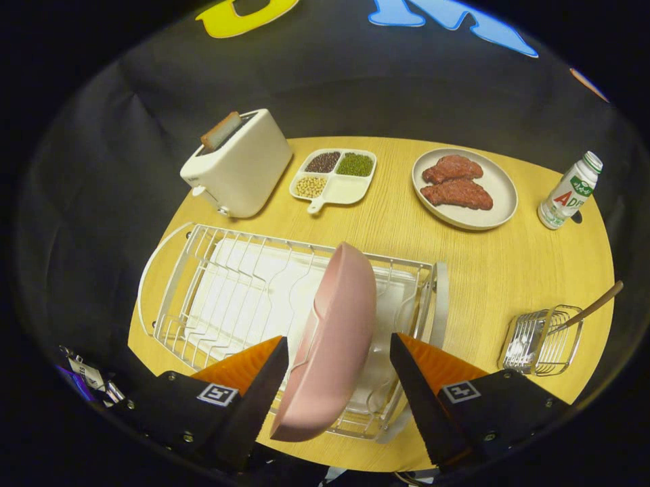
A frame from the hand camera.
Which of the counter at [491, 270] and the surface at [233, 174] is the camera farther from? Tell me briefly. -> Farther: the surface at [233, 174]
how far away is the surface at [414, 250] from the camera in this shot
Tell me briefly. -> It's about 0.310 m away.
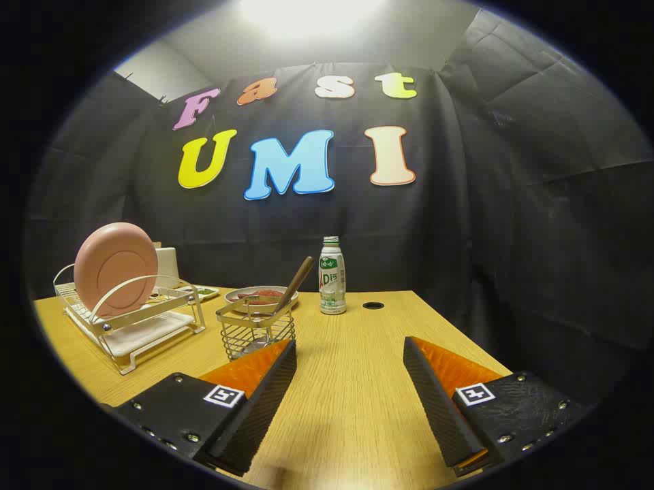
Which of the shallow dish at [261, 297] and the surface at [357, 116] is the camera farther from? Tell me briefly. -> Farther: the surface at [357, 116]
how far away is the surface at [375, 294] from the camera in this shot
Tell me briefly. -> It's about 0.685 m away.
